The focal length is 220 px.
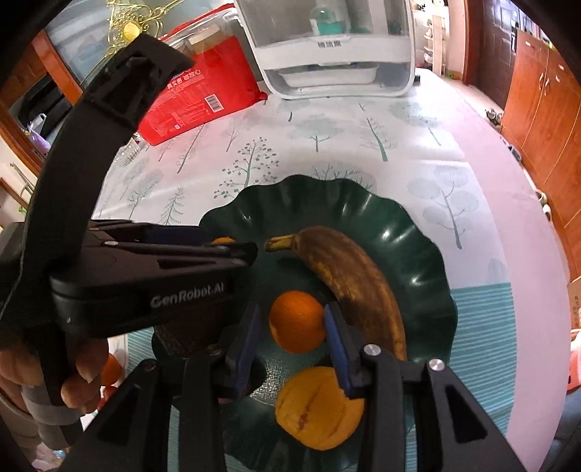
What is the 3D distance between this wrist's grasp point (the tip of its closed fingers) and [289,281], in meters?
0.04

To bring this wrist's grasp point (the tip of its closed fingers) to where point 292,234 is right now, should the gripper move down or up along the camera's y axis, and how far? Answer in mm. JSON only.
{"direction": "up", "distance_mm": 48}

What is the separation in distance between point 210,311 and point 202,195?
177mm

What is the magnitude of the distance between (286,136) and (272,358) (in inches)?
10.41

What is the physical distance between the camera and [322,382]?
0.10m

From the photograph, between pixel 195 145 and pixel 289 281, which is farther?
pixel 195 145

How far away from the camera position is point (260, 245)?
0.19 m

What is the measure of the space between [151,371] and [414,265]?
164mm

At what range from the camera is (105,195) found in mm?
390

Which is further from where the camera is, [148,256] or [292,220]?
[292,220]

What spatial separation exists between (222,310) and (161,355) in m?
0.08

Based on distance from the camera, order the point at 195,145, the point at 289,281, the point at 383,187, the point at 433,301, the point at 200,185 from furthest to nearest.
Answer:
1. the point at 195,145
2. the point at 200,185
3. the point at 383,187
4. the point at 289,281
5. the point at 433,301

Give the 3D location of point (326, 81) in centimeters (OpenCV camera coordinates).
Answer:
(5.8, -27.8, 28.5)

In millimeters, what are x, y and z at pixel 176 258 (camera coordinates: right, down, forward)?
(-47, 3, 81)

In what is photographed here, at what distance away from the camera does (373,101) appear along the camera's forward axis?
0.905 feet

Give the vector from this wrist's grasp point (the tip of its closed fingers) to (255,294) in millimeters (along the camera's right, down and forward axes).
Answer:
(-30, 0, 46)

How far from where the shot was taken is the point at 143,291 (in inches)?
2.25

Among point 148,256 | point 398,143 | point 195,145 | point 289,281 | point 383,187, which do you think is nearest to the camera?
point 148,256

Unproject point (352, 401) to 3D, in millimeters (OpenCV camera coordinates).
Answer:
(31, 77, 90)

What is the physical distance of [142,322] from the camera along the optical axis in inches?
2.41

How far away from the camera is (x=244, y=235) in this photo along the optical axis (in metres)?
0.20

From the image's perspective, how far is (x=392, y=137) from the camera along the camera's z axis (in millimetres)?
229

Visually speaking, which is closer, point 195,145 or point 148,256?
point 148,256

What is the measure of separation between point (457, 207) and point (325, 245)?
0.480 feet

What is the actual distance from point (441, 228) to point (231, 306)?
19.5 centimetres

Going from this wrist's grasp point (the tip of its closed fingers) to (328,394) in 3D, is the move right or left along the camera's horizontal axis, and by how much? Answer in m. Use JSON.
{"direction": "right", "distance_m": 0.017}

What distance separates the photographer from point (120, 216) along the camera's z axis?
0.31 metres
